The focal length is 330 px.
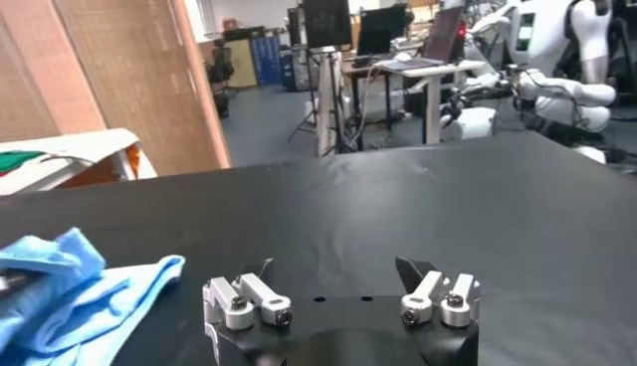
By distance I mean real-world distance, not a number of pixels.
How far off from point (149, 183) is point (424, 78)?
128.7 centimetres

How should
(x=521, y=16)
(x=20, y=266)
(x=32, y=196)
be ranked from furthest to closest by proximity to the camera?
(x=521, y=16) > (x=32, y=196) > (x=20, y=266)

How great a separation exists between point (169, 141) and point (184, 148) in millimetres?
93

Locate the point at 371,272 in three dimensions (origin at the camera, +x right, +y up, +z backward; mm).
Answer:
(53, -86, -339)

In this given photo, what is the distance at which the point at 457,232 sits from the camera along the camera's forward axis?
1.253 feet

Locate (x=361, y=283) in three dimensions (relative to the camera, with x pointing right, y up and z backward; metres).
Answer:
(0.041, -0.095, -0.327)

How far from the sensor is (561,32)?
1433 mm

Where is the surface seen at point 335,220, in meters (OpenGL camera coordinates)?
(0.020, -0.042, -0.438)

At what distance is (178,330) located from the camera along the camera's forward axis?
0.302 meters

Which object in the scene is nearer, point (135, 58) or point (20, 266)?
point (20, 266)

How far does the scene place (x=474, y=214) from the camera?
0.409 metres

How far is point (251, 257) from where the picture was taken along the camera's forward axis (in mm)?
390

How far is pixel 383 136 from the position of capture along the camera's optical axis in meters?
3.180

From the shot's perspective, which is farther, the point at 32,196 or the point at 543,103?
the point at 543,103

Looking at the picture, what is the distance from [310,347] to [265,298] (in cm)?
3.7

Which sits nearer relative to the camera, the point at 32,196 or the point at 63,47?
the point at 32,196

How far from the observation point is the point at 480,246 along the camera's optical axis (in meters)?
0.353

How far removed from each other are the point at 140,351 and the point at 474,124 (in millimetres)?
2849

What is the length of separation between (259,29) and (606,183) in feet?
20.136

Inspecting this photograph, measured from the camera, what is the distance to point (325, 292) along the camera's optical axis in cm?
32.2

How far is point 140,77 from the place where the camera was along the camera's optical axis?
5.761ft

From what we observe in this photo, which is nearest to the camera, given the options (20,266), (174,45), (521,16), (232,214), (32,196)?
(20,266)

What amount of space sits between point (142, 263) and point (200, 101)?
1710 mm
